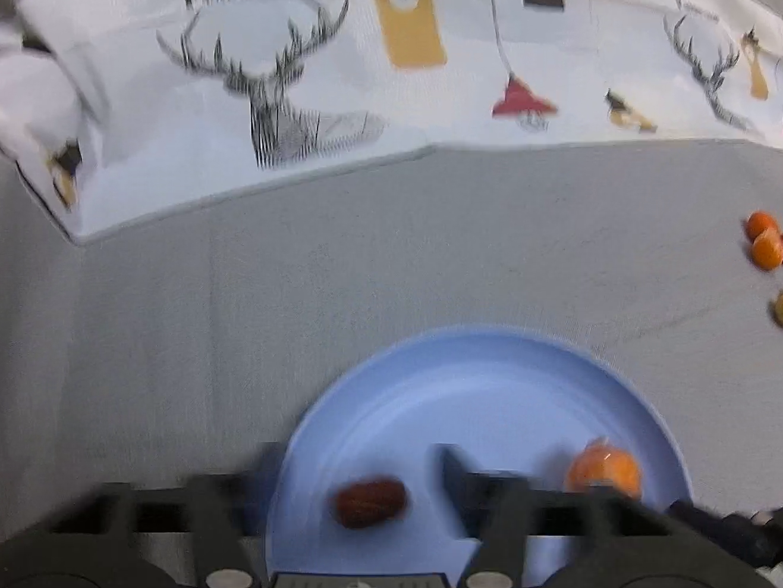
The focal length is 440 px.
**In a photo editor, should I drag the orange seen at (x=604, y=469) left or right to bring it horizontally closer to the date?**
left

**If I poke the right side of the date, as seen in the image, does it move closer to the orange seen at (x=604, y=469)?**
no

